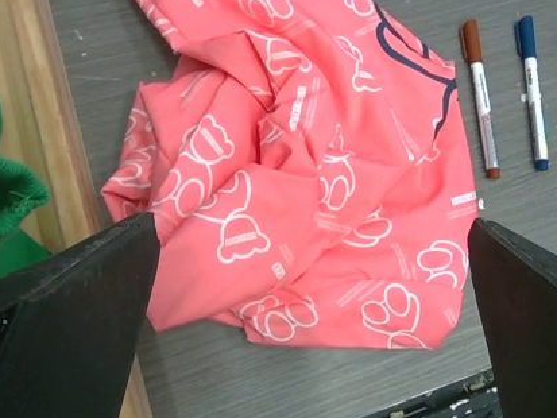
**The point at column 343, row 383 or the point at column 138, row 259: which one is farther away from the camera?**
the point at column 343, row 383

**The point at column 146, row 387 or the point at column 212, row 270: which one is farther away from the camera?**
the point at column 146, row 387

**The point at column 185, row 159 or the point at column 2, row 205: which one is farther away from the camera?**
the point at column 185, row 159

**Please estimate how far the point at column 151, row 138 lies from the point at column 146, row 387. Give it in centimeters.**
about 16.6 cm

